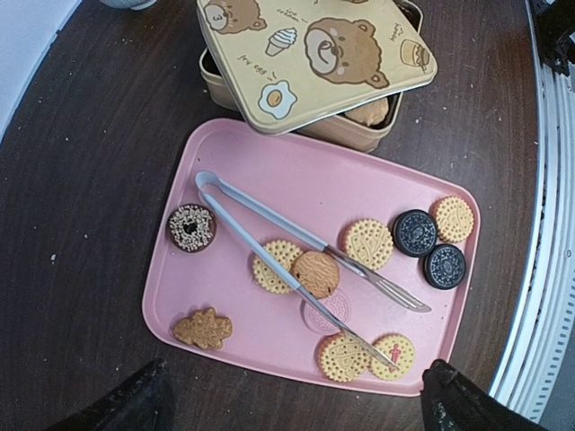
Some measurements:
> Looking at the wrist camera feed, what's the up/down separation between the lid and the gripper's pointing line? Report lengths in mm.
117 up
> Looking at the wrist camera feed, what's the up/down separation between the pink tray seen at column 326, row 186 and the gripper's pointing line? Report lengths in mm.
4 up
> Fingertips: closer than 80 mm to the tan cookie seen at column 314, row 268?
no
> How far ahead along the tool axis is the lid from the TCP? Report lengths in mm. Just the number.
202
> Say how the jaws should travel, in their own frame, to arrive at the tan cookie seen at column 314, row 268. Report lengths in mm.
14 right, 55 down, 158 forward
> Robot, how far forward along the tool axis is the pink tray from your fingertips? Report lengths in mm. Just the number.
209
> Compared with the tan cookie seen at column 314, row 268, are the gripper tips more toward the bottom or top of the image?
bottom
